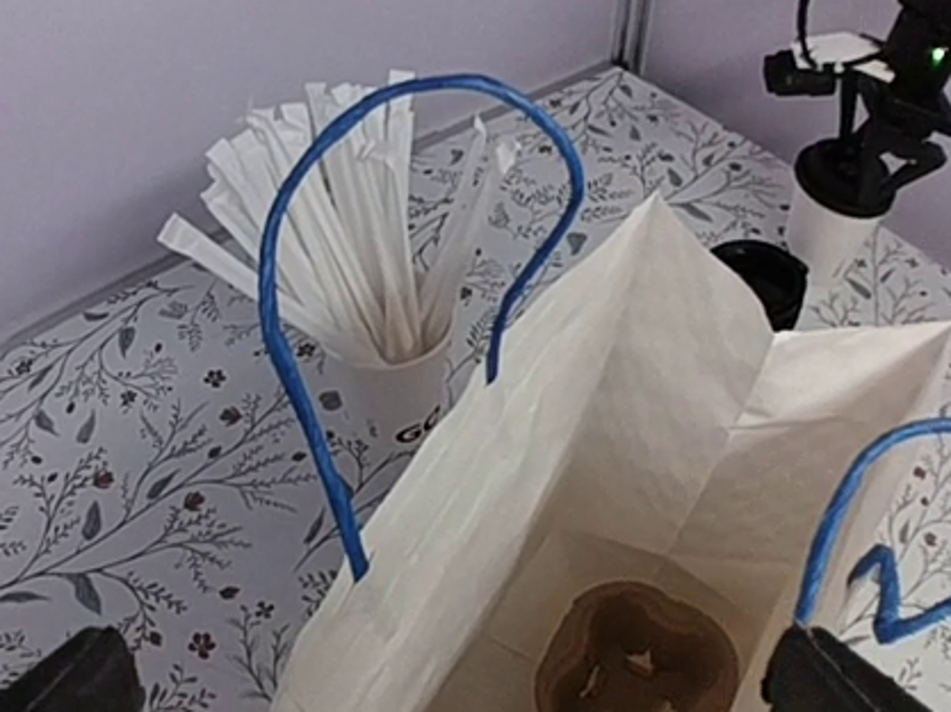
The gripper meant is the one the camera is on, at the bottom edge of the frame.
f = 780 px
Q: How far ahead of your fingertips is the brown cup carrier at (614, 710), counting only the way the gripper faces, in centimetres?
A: 19.0 cm ahead.
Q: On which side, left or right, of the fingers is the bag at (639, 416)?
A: That's right.
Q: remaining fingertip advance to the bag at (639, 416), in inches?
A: 9.1 in in the pointing direction.
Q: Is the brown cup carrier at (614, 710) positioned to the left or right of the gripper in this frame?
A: Right, judging by the image.
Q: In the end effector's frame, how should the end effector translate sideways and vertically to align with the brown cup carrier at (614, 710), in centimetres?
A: The gripper should go 9.3 cm to the right and 30.0 cm down.
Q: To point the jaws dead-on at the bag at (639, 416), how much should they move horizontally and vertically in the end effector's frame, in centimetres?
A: The sideways and vertical offset from the gripper's axis to the bag at (639, 416) is 8.8 cm to the right and 11.9 cm down.
